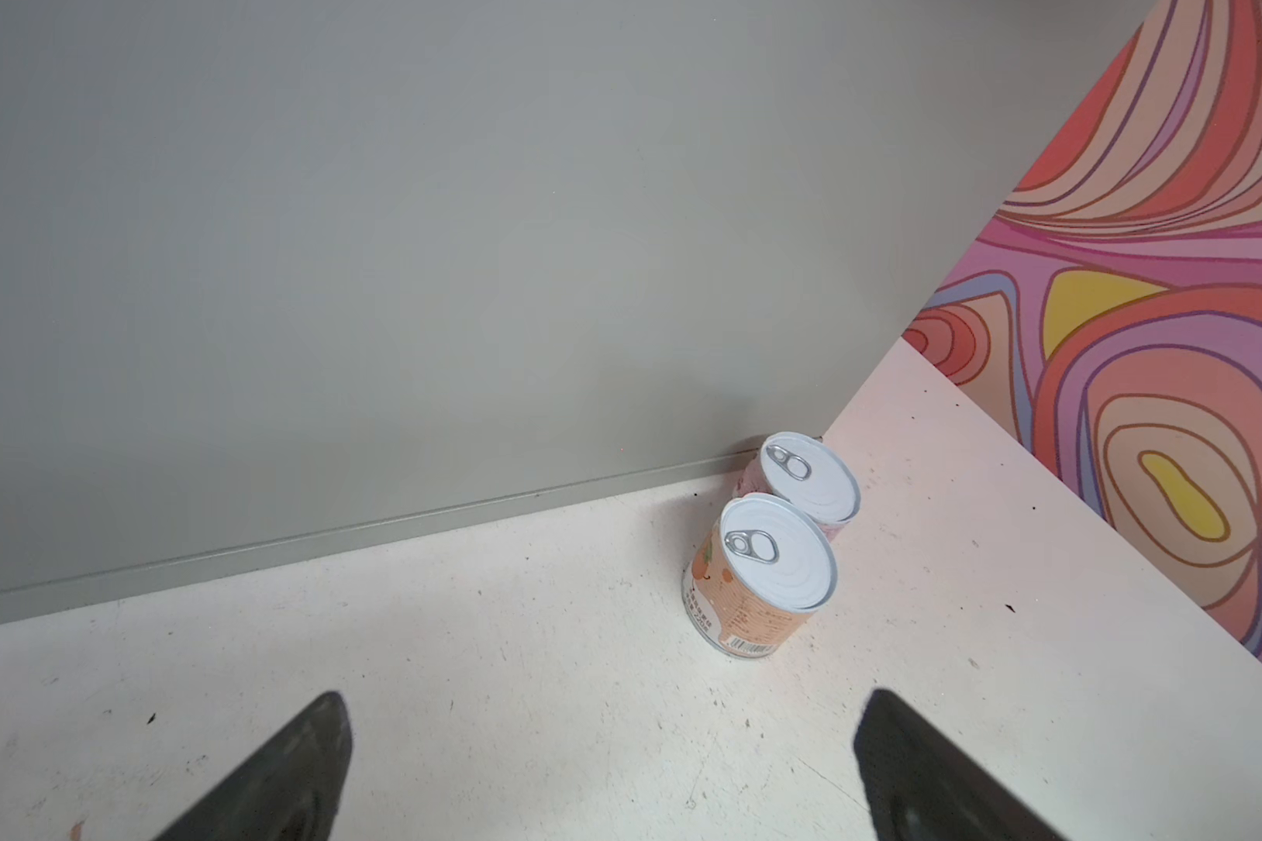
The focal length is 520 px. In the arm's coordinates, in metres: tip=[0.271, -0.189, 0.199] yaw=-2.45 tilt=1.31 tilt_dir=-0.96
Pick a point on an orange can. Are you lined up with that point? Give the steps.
Orange can: pixel (756, 584)
Going straight down, the gripper lands: below the picture
Offset right in the picture: about 0.128 m
Offset up in the picture: about 0.121 m
Picture right, in the arm's axes = (cos(yaw), sin(yaw)) = (cos(-2.45), sin(-2.45)) = (-0.770, -0.638)
Picture up, in the arm's axes = (-sin(yaw), cos(yaw)) = (0.638, -0.770)
Move = offset right * picture right + offset up * picture up = 0.128 * (-0.770, -0.638) + 0.121 * (0.638, -0.770) = (-0.021, -0.175) m
New position = tip + move = (0.271, -0.189) + (-0.021, -0.175) = (0.250, -0.364) m
Distance to move = sqrt((-0.021)^2 + (-0.175)^2) = 0.176 m
Lined up (within 0.02 m)? 0.176 >= 0.02, so no
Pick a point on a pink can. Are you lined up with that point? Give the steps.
Pink can: pixel (810, 477)
Going straight down, the gripper lands: below the picture
Offset right in the picture: about 0.190 m
Offset up in the picture: about 0.209 m
Picture right, in the arm's axes = (cos(yaw), sin(yaw)) = (cos(-2.45), sin(-2.45)) = (-0.770, -0.638)
Picture up, in the arm's axes = (-sin(yaw), cos(yaw)) = (0.638, -0.770)
Move = offset right * picture right + offset up * picture up = 0.190 * (-0.770, -0.638) + 0.209 * (0.638, -0.770) = (-0.013, -0.282) m
New position = tip + move = (0.271, -0.189) + (-0.013, -0.282) = (0.258, -0.471) m
Distance to move = sqrt((-0.013)^2 + (-0.282)^2) = 0.282 m
Lined up (within 0.02 m)? 0.282 >= 0.02, so no
